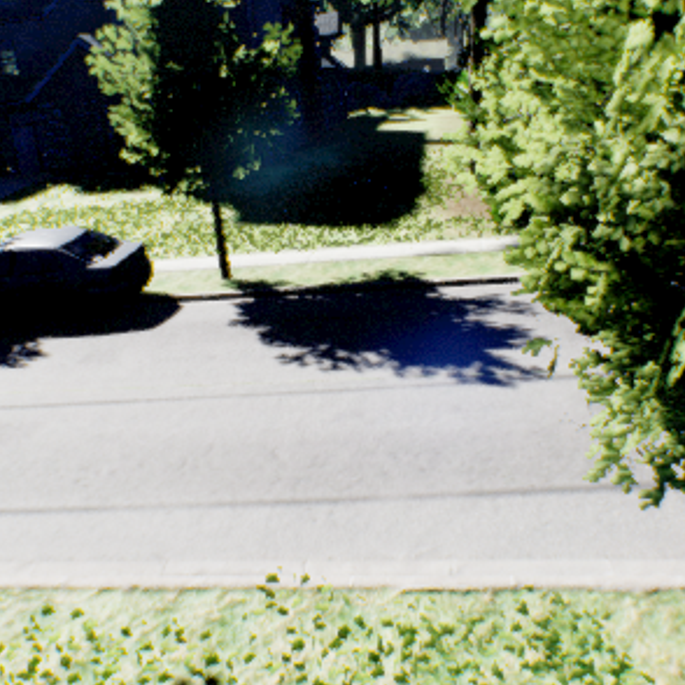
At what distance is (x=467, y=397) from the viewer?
9961mm

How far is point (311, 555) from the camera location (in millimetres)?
7234

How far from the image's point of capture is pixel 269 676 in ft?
18.9

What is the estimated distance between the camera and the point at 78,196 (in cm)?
2737

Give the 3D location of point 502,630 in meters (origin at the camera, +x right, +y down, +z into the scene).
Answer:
(1.21, 2.14, 5.96)

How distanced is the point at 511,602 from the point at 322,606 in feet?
4.97

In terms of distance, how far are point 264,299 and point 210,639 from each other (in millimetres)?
9542

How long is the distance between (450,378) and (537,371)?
120 cm

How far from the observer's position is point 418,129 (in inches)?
1487

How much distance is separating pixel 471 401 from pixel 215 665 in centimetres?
498

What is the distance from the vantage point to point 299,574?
7.01 meters

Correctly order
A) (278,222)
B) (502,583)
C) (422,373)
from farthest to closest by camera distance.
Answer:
(278,222)
(422,373)
(502,583)

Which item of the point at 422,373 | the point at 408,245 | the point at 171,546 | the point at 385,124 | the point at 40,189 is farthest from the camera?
the point at 385,124

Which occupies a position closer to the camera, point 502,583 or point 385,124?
point 502,583

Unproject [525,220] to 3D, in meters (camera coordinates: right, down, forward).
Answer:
(4.81, -3.29, 19.36)

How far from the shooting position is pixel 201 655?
6.04 meters

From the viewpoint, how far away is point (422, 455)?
28.5 feet

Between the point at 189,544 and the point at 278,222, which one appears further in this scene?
the point at 278,222

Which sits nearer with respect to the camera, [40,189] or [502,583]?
[502,583]

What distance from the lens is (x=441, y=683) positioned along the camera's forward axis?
550cm

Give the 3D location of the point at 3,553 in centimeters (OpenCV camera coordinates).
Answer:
(-340, 206, 778)

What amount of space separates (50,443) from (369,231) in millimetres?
11572

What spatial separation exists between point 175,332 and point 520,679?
960 cm
